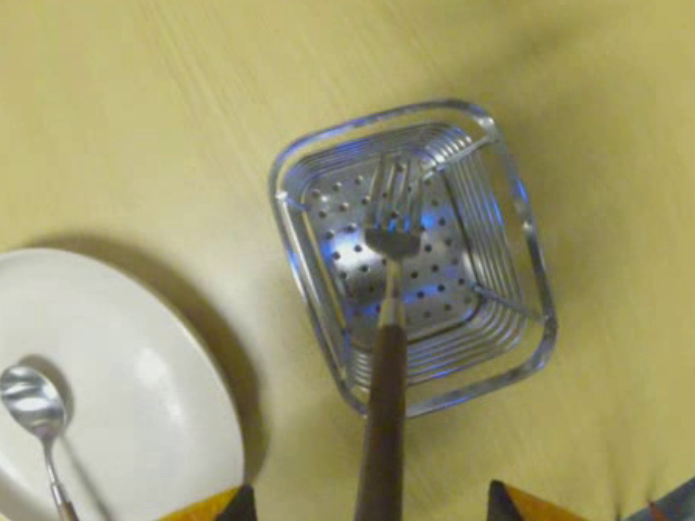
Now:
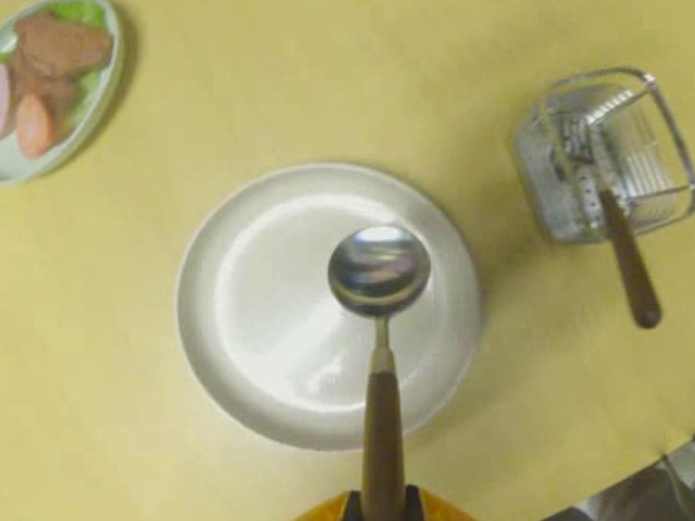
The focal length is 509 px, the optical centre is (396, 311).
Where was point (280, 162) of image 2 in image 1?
[18, 229]
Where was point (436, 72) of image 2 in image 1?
[210, 91]
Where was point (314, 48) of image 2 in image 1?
[68, 68]
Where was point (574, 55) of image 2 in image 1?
[421, 54]
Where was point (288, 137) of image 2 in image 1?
[26, 195]
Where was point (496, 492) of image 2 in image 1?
out of view
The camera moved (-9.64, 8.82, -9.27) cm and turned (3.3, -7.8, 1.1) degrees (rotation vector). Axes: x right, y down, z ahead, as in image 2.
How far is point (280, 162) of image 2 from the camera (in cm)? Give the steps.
Same point in image 1: (18, 229)
Lens distortion: too large to triangulate
Estimated depth ≈ 34.8 cm
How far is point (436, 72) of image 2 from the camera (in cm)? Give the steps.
Same point in image 1: (210, 91)
Lens distortion: too large to triangulate
Estimated depth ≈ 34.2 cm
